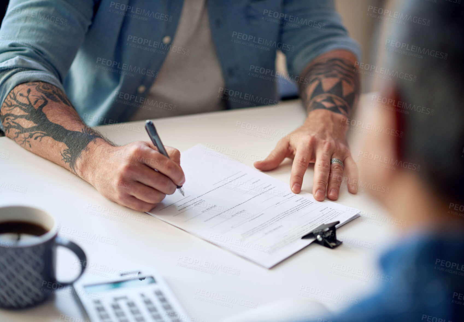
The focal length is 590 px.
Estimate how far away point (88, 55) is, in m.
1.070
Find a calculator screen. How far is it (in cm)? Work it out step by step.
Position in the image: (119, 284)
Edges: (85, 289), (155, 280)
Size in the image = √((155 − 85)² + (289 − 280)²) = 71 px
Physical size ≈ 7.4 cm
Depth = focal length × physical size ÷ size in the image = 590 × 7.4 ÷ 71 = 61.5 cm
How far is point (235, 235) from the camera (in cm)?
70.3
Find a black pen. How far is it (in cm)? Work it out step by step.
Position in the image: (158, 144)
Edges: (147, 120), (184, 194)
Size in the image = √((184 − 147)² + (194 − 120)²) = 83 px
Physical size ≈ 10.2 cm
Depth = focal length × physical size ÷ size in the image = 590 × 10.2 ÷ 83 = 72.5 cm
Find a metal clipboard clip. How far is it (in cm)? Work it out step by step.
Position in the image: (325, 235)
Edges: (301, 237), (342, 241)
Size in the image = √((342 − 301)² + (241 − 237)²) = 41 px
Physical size ≈ 4.8 cm
Depth = focal length × physical size ÷ size in the image = 590 × 4.8 ÷ 41 = 69.1 cm
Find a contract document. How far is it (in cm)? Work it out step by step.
Position in the image: (244, 208)
Edges: (166, 196), (355, 217)
Size in the image = √((355 − 166)² + (217 − 196)²) = 190 px
Physical size ≈ 24.1 cm
Depth = focal length × physical size ÷ size in the image = 590 × 24.1 ÷ 190 = 74.8 cm
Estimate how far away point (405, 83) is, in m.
0.441
